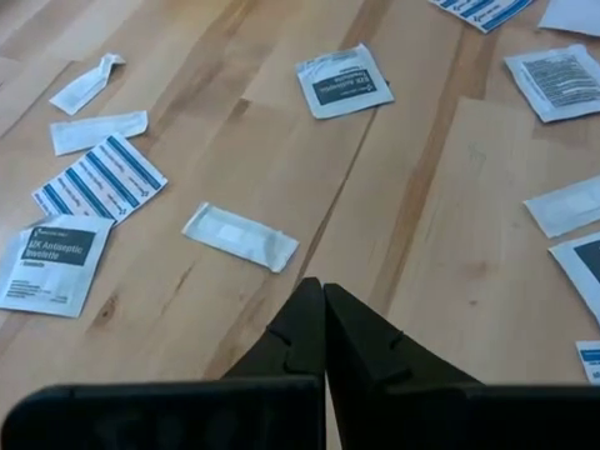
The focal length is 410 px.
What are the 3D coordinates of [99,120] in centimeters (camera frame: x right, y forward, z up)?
(-13.1, 26.1, 6.8)

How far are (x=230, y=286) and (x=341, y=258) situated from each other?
5.6cm

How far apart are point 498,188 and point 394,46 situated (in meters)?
0.125

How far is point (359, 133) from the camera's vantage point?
0.240m

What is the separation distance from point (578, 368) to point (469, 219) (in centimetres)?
7.8

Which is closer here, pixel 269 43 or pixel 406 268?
pixel 406 268

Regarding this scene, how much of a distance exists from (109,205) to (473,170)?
20.3cm

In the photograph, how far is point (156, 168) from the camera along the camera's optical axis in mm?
240

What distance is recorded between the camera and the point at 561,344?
172mm

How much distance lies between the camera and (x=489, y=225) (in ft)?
0.666

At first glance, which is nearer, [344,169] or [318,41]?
[344,169]

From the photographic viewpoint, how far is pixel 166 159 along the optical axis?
0.796 ft

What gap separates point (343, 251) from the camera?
20.2 centimetres

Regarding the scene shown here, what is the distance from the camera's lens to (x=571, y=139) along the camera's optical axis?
0.225 metres

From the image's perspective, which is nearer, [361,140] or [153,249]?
[153,249]

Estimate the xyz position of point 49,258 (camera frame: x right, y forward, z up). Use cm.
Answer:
(-13.4, 21.1, -1.8)

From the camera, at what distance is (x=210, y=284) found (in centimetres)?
19.9
